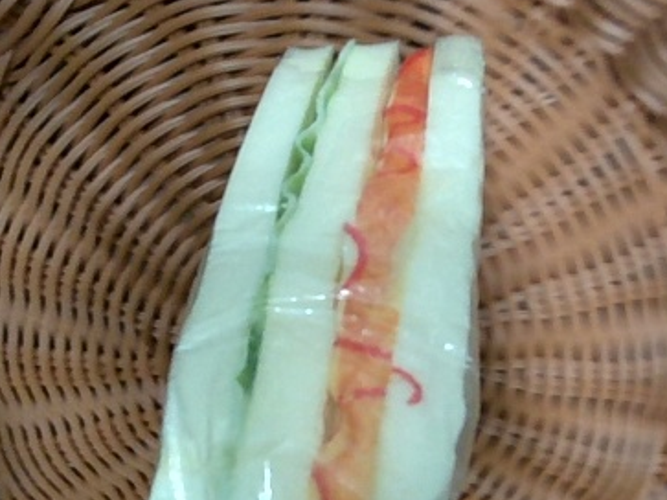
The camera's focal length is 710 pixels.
Checking: how far is the basket weave seen at (0,168) from my camera right now (cm)? Return JSON.
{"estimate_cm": 20.6}
Checking: how far is the surface at (289,328) from my camera right now (cm)? Return JSON.
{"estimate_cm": 12.0}
Checking: how far is the sandwich seen at (333,409) from my camera right now (cm)? Return JSON.
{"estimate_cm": 11.3}
Checking: how far is the surface at (226,215) from my camera right now (cm)? Return JSON.
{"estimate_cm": 13.7}
Checking: how far is the surface at (577,142) from my camera right now (cm)? Return JSON.
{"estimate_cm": 18.1}
Checking: how far is the surface at (57,339) from my camera right now (cm)? Return JSON.
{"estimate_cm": 20.8}
Tell me the distance from the viewpoint to the surface at (658,190). Give it in cm. Return JSON.
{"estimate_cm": 18.0}
Depth comparison between the surface at (344,491) and the surface at (153,65): which is farther? Return JSON.
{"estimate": "surface at (153,65)"}
